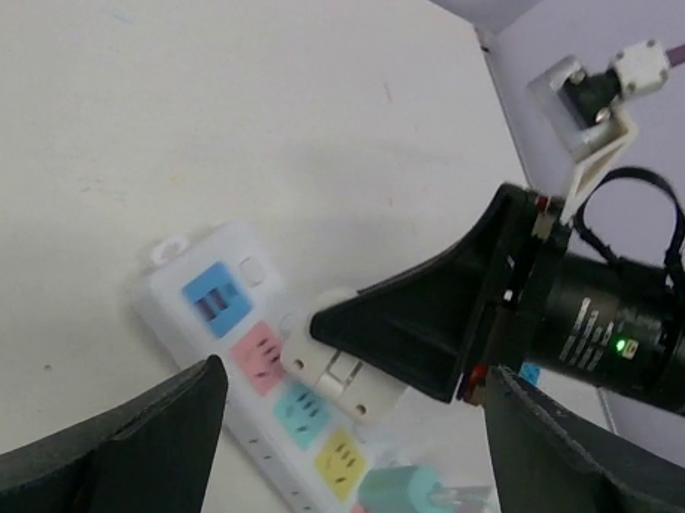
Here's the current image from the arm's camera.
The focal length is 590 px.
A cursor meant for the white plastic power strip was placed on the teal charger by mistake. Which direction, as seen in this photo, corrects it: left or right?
Left
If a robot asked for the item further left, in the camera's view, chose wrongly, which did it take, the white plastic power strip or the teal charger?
The teal charger
